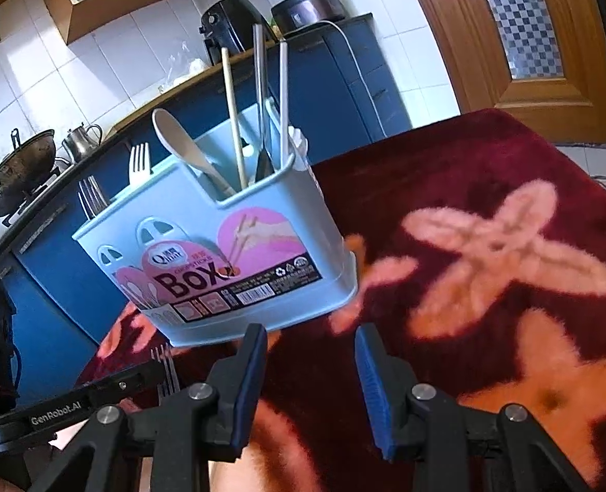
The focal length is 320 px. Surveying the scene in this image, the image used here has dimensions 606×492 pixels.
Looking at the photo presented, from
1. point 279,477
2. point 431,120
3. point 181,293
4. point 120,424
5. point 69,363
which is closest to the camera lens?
point 120,424

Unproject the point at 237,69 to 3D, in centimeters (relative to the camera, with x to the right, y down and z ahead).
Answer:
(-19.4, -52.0, 81.9)

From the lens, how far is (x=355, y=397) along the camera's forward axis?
0.151 m

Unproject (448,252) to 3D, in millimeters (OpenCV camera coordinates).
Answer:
(102, 4, 207)

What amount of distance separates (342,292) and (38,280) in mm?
692

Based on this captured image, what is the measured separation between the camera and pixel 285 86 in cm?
17.4

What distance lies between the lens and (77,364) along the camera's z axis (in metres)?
0.588

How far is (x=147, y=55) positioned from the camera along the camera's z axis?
1.050m

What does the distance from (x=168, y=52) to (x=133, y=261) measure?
52.27 inches

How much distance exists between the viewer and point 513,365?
0.118 metres

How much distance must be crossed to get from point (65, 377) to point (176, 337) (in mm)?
597

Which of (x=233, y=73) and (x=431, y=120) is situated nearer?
(x=233, y=73)

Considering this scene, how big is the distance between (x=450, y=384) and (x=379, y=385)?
7.2 centimetres

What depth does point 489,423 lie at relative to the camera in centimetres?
6.6

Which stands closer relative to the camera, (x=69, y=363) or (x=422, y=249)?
(x=422, y=249)

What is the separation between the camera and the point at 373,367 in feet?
0.304

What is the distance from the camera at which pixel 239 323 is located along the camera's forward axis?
237 millimetres

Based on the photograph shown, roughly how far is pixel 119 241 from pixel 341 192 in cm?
24.2

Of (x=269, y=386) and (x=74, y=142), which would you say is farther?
(x=74, y=142)

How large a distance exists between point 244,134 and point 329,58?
1.089 m

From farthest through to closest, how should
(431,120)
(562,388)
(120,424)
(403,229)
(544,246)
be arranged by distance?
(431,120), (403,229), (544,246), (562,388), (120,424)

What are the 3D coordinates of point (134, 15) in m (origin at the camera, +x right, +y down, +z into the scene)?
(-0.735, -1.005, 0.962)

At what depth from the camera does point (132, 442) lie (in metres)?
0.063
